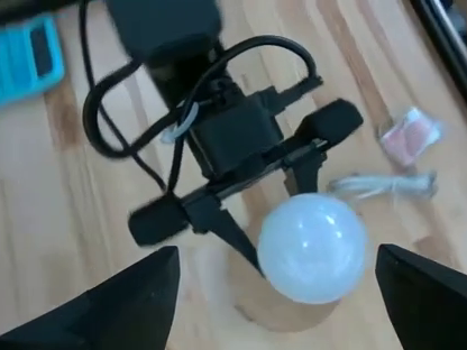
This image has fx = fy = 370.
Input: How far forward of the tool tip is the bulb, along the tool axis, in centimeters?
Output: 6.6 centimetres or so.
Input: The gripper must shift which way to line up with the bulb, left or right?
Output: Right, that's it.
